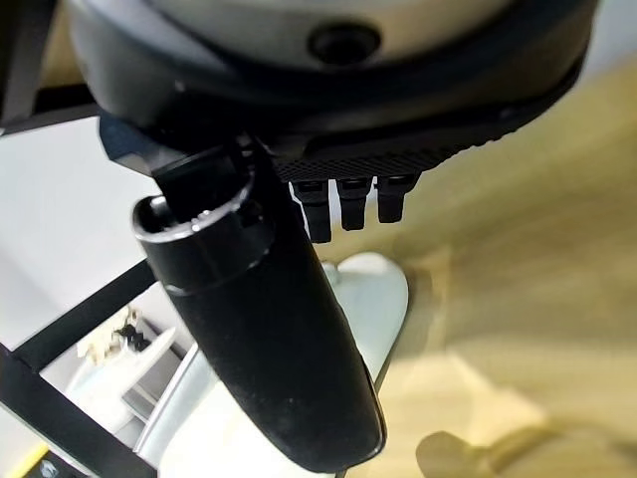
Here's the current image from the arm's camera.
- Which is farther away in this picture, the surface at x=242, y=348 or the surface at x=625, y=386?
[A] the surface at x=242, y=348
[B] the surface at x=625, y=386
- [B] the surface at x=625, y=386
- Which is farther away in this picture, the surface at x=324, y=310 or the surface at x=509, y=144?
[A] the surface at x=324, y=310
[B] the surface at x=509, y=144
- [B] the surface at x=509, y=144
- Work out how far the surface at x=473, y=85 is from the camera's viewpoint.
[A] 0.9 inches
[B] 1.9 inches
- [B] 1.9 inches
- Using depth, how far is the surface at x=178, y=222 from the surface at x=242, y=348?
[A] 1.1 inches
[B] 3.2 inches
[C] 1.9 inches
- [A] 1.1 inches
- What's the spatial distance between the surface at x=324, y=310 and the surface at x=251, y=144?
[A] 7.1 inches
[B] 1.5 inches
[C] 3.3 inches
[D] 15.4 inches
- [B] 1.5 inches
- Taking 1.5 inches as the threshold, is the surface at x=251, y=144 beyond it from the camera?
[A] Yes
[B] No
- [A] Yes
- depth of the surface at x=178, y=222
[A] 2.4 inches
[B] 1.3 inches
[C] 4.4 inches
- [A] 2.4 inches
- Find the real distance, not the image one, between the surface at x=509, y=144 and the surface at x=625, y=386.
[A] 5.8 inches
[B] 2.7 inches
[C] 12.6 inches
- [A] 5.8 inches
